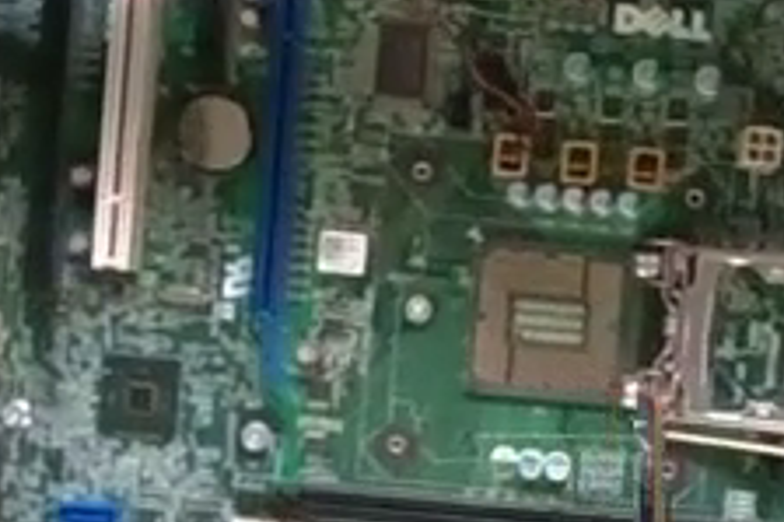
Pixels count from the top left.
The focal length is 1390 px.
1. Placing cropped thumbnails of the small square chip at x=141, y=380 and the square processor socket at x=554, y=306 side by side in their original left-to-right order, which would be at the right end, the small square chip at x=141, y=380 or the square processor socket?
the square processor socket
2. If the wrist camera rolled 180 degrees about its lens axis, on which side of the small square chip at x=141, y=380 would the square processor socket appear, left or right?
left
